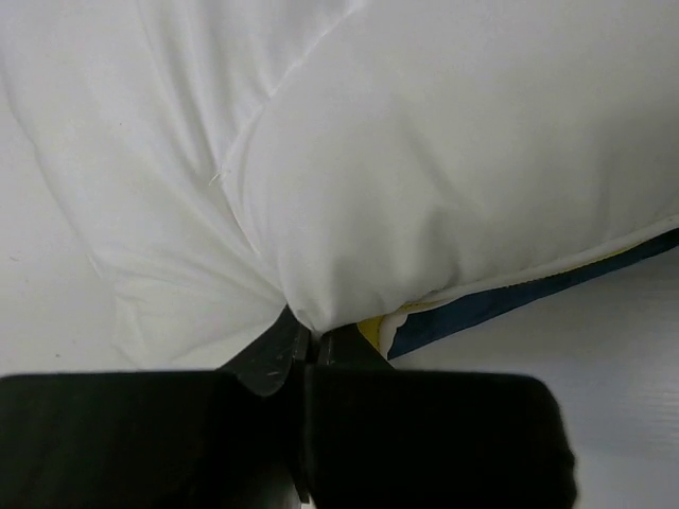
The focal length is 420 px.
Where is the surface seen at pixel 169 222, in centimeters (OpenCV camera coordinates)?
(-10.5, -2.1, 24.9)

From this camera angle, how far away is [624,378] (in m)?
0.175

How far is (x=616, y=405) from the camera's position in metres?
0.176

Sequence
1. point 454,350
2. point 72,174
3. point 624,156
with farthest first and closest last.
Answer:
point 72,174 → point 454,350 → point 624,156

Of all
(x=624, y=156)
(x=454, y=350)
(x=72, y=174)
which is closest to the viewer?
(x=624, y=156)

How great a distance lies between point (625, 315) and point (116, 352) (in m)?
0.310

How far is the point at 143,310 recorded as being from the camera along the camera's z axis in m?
0.267

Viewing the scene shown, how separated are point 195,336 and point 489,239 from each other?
0.594ft

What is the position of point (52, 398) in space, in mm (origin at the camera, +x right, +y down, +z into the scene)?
(-23, 11, 32)

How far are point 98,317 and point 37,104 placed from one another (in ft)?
0.530

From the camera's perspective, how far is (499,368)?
0.642ft

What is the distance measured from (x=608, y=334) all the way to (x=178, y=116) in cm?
24.7

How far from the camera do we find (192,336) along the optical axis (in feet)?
0.823

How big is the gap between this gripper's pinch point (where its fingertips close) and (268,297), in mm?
86

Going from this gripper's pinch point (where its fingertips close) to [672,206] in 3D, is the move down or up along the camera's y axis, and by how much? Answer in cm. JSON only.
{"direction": "up", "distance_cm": 3.4}

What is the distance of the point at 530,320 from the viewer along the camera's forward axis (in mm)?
189

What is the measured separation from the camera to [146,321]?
26.5 centimetres

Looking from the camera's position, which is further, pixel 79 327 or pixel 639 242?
pixel 79 327

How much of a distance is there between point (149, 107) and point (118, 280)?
0.115m

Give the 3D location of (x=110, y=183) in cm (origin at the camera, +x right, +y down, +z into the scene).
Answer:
(-15.3, -4.8, 27.0)

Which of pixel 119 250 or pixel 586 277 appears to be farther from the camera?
pixel 119 250

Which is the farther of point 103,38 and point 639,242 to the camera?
point 103,38

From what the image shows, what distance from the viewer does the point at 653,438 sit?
0.171 m

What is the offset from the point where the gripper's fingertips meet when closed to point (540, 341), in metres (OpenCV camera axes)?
(0.097, 0.023, 0.038)

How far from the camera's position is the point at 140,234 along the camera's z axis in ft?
0.853

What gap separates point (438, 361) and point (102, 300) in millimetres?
240

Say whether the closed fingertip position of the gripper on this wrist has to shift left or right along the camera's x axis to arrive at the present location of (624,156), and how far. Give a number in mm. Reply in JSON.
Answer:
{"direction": "right", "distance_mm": 104}
